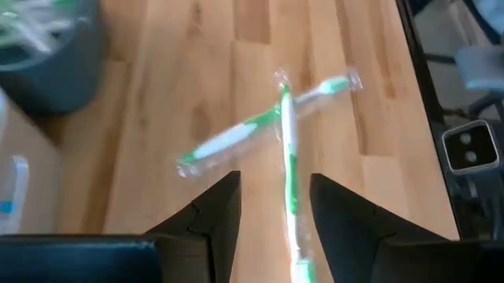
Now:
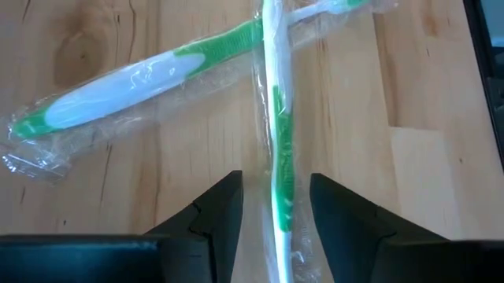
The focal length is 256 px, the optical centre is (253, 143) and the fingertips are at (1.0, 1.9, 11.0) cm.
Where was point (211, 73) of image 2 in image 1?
[261, 134]
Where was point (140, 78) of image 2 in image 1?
[229, 136]
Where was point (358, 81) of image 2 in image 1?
[340, 130]
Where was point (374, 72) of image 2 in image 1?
[351, 124]
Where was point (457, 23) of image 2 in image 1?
[410, 91]
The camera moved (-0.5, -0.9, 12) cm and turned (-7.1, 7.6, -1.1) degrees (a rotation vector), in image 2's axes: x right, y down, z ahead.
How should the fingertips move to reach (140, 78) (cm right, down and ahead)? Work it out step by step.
Same point in image 1: (229, 136)
Lens distortion: small
With the camera's turn undone = (229, 136) rotated by (7.1, -7.6, 1.1) degrees = (194, 103)
Disparity in x = 194 − 140 = 54 px
Pixels from centre = 194 − 253 = -59 px
Depth = (focal length × move right − pixels from centre × move ahead) ÷ disparity = (256 × (-0.5) − (-59) × 12) ÷ 54 = (-128 − (-708)) ÷ 54 = 580 ÷ 54 = 10.7 cm
Right of the camera = (x − centre x) × depth ÷ focal length = (140 − 253) × 10.7 ÷ 256 = -4.7 cm
Down from the camera = (y − centre y) × depth ÷ focal length = (78 − 143) × 10.7 ÷ 256 = -2.7 cm
From the fingertips = (right, down, depth) − fingertips = (-4.7, -2.7, 10.7) − (1.0, 1.9, 11.0) = (-5.7, -4.6, -0.3) cm
If I closed now, would that point be between the fingertips? no
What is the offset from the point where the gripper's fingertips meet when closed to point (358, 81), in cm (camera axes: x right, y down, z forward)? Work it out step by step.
Same point in image 1: (340, 130)
Lens distortion: small
With the camera's turn undone = (340, 130) rotated by (7.1, -7.6, 1.1) degrees = (305, 100)
Disparity in x = 305 − 358 = -53 px
Pixels from centre = 305 − 253 = 52 px
Depth = (focal length × move right − pixels from centre × move ahead) ÷ disparity = (256 × (-0.5) − 52 × 12) ÷ (-53) = (-128 − 624) ÷ (-53) = -752 ÷ (-53) = 14.2 cm
Right of the camera = (x − centre x) × depth ÷ focal length = (358 − 253) × 14.2 ÷ 256 = 5.8 cm
Down from the camera = (y − centre y) × depth ÷ focal length = (81 − 143) × 14.2 ÷ 256 = -3.4 cm
From the fingertips = (right, down, depth) − fingertips = (5.8, -3.4, 14.2) − (1.0, 1.9, 11.0) = (4.8, -5.3, 3.2) cm
If I closed now, would that point be between the fingertips? no
